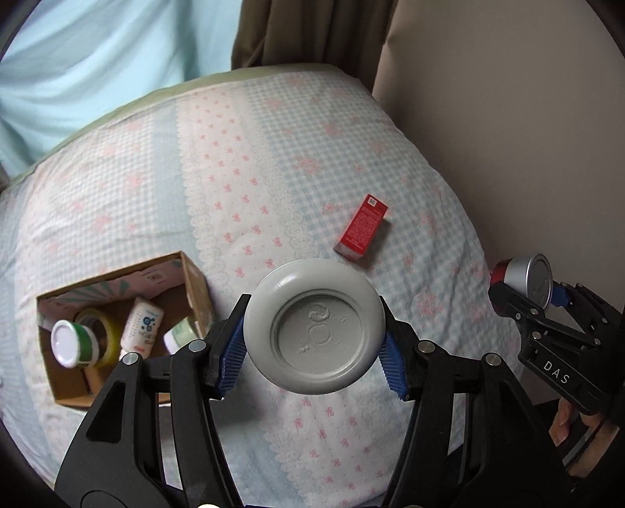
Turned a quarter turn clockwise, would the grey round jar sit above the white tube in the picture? No.
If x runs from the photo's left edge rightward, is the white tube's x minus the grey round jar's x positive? No.
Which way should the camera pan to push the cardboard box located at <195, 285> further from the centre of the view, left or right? Right.
